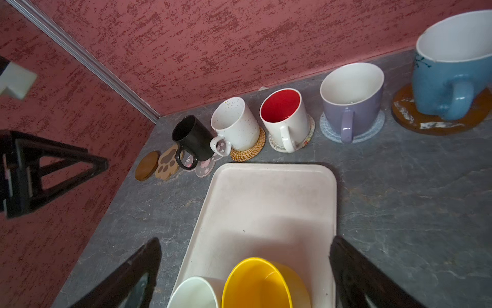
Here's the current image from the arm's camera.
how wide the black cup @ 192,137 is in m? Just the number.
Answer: 0.092
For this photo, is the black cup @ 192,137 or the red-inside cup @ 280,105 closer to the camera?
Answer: red-inside cup
